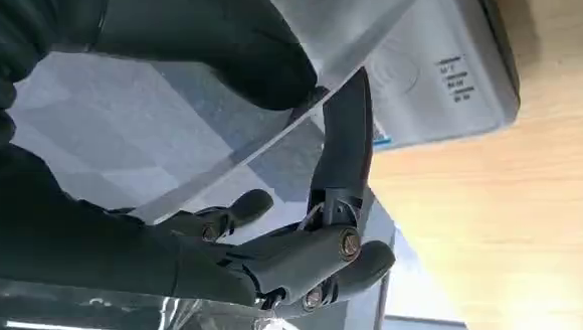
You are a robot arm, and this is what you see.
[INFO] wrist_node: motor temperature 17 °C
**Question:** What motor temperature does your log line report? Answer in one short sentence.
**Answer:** The log line reports a motor temperature of 17 °C.

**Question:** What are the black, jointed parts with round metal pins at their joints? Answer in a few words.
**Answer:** Fingers of a robotic hand

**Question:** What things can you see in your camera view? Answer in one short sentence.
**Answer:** I can see black robotic fingers, a thin pale strip, a silver-grey object with rounded corners, and a light wooden surface.

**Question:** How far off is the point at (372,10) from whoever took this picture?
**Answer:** 0.138 m or so.

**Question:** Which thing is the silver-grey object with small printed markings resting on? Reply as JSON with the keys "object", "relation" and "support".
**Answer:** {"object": "silver-grey object with small printed markings", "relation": "on", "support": "light wooden surface"}

